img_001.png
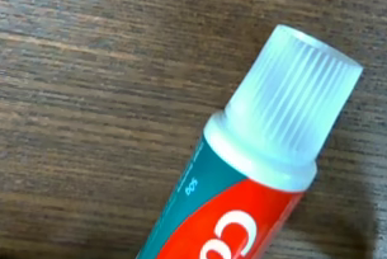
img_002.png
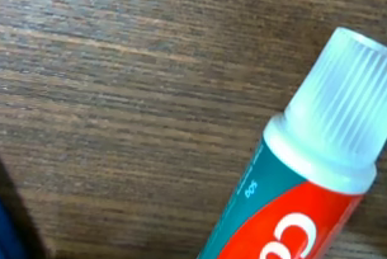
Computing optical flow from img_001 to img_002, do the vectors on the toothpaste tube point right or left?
right
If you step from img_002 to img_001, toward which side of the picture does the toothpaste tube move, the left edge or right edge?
left edge
